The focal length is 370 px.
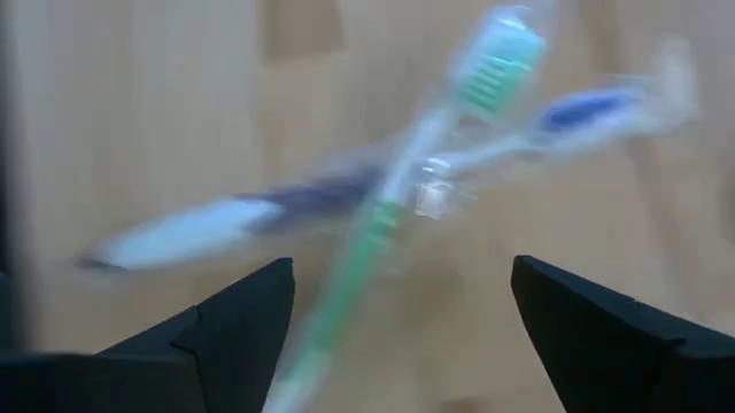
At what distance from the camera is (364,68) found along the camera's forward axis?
0.133 meters

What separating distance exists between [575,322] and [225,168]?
11.7 centimetres

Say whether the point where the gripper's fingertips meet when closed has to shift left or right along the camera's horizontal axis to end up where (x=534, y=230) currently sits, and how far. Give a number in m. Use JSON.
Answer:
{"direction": "right", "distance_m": 0.042}

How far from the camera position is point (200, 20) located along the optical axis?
141mm

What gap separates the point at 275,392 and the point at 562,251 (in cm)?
10.3

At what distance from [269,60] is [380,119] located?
4.8 cm

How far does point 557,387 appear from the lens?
0.086 metres

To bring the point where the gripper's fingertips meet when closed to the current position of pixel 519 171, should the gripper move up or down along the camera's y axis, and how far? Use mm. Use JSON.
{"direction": "up", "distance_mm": 30}

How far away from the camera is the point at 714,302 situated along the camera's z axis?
0.114 m

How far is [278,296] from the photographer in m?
0.091

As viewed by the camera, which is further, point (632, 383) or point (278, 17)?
point (278, 17)

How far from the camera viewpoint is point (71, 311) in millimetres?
129

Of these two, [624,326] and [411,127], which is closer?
[624,326]

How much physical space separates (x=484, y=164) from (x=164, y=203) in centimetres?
11.3

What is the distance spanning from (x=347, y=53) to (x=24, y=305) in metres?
0.146

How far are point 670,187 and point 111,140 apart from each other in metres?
0.197

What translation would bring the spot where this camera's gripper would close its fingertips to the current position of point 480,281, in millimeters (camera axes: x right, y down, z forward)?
(24, 6, 11)

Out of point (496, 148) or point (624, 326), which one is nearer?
point (624, 326)

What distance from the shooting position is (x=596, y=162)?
0.402 feet

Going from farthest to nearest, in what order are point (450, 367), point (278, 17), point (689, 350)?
point (278, 17) > point (450, 367) > point (689, 350)

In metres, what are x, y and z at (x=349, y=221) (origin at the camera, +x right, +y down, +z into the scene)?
(-0.008, 0.005, 0.123)

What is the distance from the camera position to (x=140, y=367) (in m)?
0.045

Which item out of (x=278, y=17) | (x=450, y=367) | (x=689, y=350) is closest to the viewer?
(x=689, y=350)

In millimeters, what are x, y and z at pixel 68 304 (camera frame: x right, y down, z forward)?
(-109, 35, 130)

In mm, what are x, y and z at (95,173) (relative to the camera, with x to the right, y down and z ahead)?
(-104, -12, 136)

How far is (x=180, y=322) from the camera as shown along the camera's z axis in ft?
0.216

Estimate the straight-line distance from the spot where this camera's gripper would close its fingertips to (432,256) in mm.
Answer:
16
